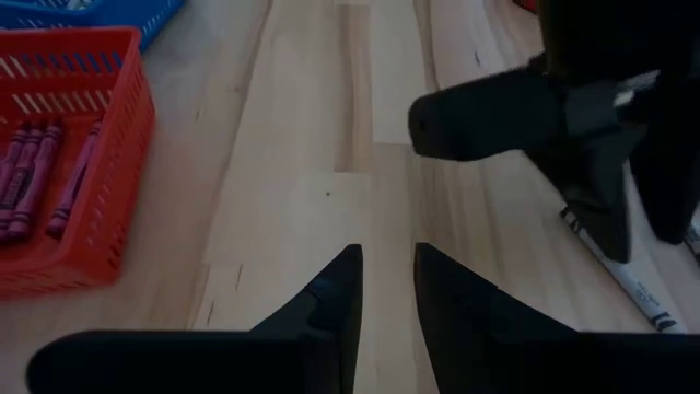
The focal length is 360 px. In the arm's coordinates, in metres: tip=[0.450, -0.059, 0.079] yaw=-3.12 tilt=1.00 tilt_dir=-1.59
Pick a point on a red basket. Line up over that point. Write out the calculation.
Red basket: at (104, 234)
Going straight down, the gripper lands at: (366, 333)
Offset right in the image ≈ -0.127 m
Offset up in the image ≈ 0.036 m
Image right, in the arm's axes = (cos(yaw), sin(yaw)) = (cos(-3.12), sin(-3.12)) = (-1.000, -0.022)
Image up, in the arm's axes = (-sin(yaw), cos(yaw)) = (0.022, -1.000)
Move = offset right × image right + offset up × image up = -0.127 × (-1.000, -0.022) + 0.036 × (0.022, -1.000) = (0.128, -0.033) m
Target = tip + move = (0.450, -0.059) + (0.128, -0.033) = (0.578, -0.092) m
Distance to move = √(0.128² + (-0.033)²) = 0.132 m
Lined up to begin with (within 0.02 m)? 0.132 ≥ 0.02, so no
